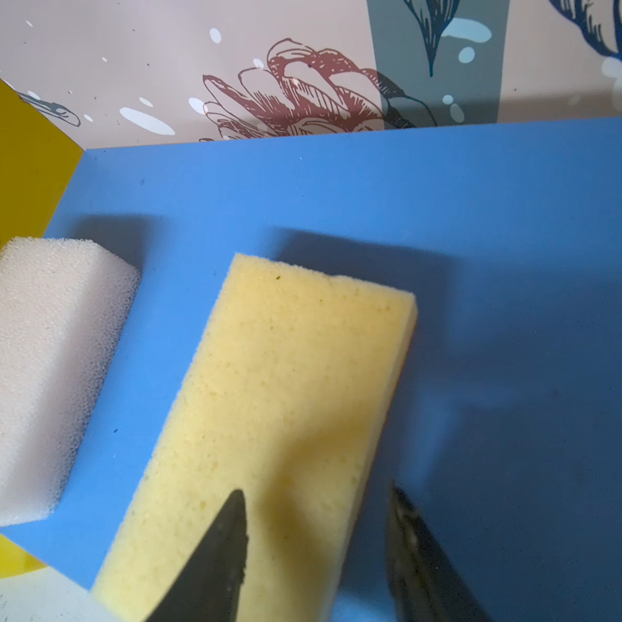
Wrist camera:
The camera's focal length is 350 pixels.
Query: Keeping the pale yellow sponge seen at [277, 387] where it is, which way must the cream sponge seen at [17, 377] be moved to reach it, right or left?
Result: Right
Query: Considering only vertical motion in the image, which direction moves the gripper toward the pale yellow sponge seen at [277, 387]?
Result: Up
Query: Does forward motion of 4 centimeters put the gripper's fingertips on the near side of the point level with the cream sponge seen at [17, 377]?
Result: Yes
